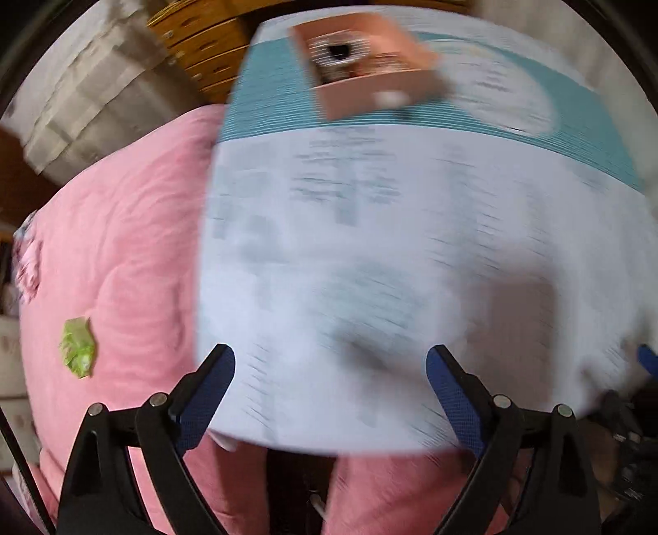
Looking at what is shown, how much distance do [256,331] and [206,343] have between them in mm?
55

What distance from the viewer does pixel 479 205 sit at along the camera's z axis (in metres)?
0.18

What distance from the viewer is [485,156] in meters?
0.19

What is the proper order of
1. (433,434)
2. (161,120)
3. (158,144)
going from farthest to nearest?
1. (161,120)
2. (158,144)
3. (433,434)

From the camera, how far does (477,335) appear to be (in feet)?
0.56

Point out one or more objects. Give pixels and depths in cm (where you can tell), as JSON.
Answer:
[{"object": "pink jewelry box", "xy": [370, 66], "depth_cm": 21.4}, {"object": "crumpled green wrapper", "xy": [78, 348]}, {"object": "pink blanket", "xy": [115, 247], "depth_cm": 41.7}]

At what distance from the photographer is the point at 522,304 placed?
0.545ft

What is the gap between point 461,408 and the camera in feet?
0.24

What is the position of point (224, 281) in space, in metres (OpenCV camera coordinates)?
(-0.091, 0.002, 0.210)

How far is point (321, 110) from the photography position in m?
0.20

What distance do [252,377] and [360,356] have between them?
0.09m

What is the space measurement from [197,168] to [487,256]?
50.6 centimetres

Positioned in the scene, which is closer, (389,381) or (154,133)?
(389,381)

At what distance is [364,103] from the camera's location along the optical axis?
0.652ft

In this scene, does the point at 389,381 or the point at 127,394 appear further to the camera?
the point at 127,394

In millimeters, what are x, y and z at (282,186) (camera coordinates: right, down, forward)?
(-40, -83, 213)

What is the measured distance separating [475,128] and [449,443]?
11.67 inches

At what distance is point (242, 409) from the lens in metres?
0.19
